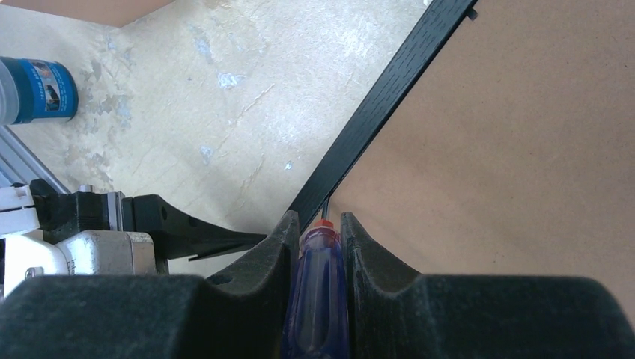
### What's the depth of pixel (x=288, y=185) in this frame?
approx. 0.268 m

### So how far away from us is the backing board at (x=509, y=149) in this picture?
approx. 0.185 m

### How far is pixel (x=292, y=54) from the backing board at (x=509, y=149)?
approx. 0.160 m

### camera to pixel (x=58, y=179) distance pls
approx. 0.400 m

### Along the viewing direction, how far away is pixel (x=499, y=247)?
approx. 0.199 m

